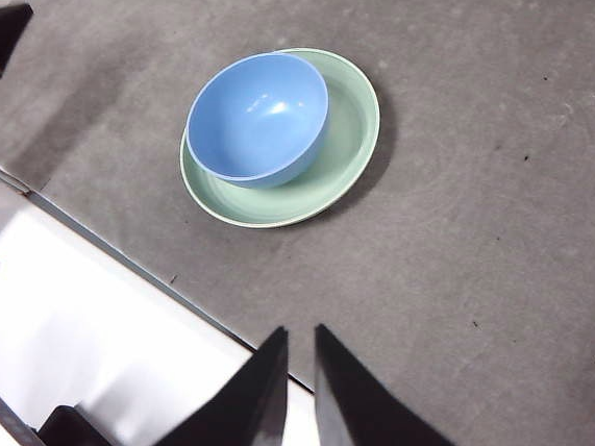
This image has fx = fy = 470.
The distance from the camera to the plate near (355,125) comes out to 44.2 cm.
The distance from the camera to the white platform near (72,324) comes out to 44.8 cm.
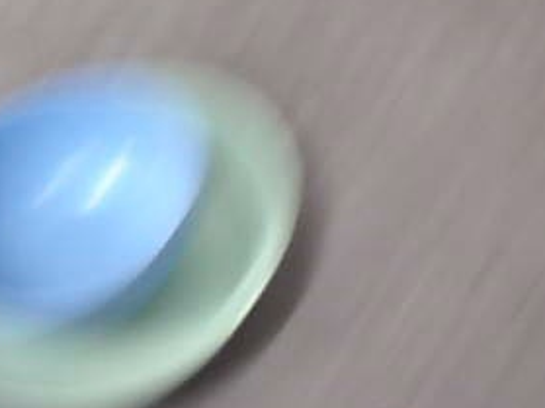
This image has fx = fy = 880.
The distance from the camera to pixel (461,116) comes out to 49.6 cm.
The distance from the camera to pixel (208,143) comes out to 50.1 cm.
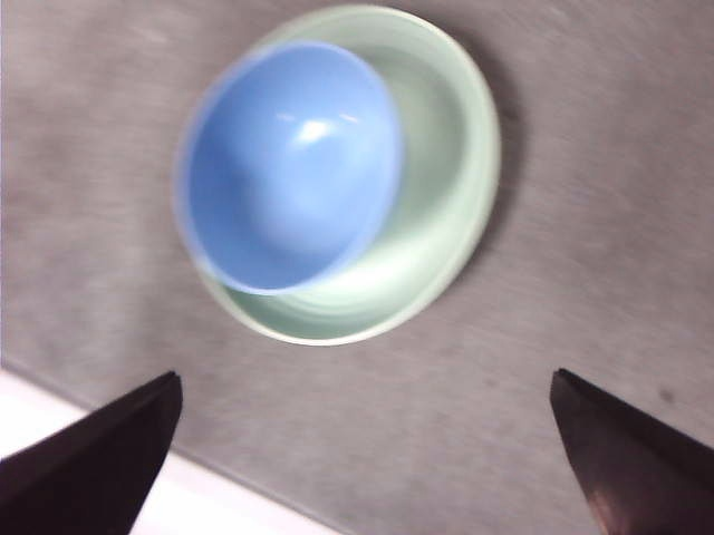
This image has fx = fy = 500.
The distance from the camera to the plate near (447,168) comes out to 29.0 cm.
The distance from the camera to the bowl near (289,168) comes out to 32.7 cm.
